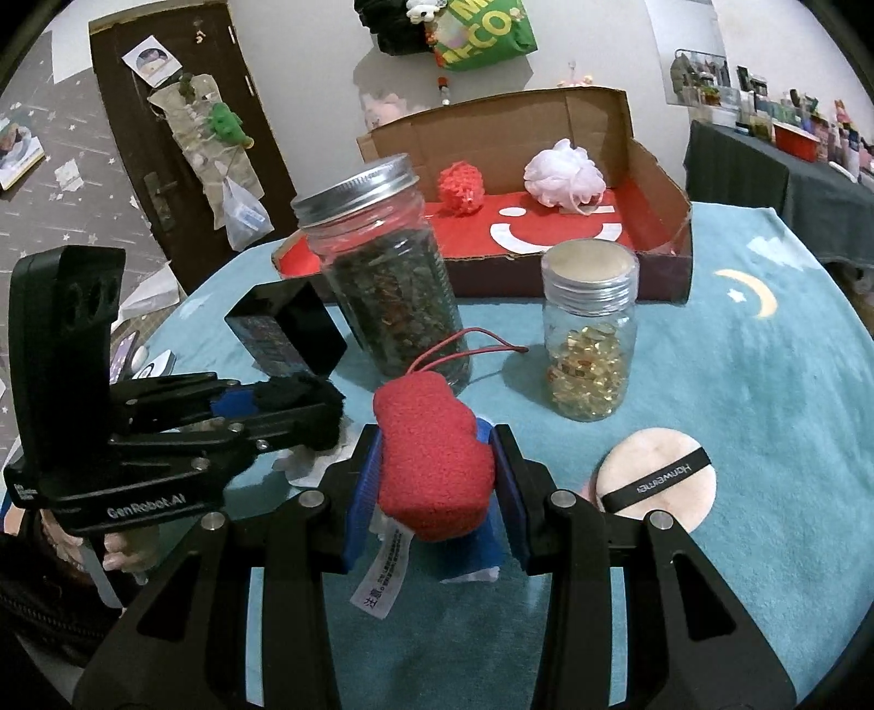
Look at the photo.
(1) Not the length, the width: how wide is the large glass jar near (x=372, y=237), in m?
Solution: 0.051
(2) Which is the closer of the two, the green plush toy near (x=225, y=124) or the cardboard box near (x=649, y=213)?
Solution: cardboard box
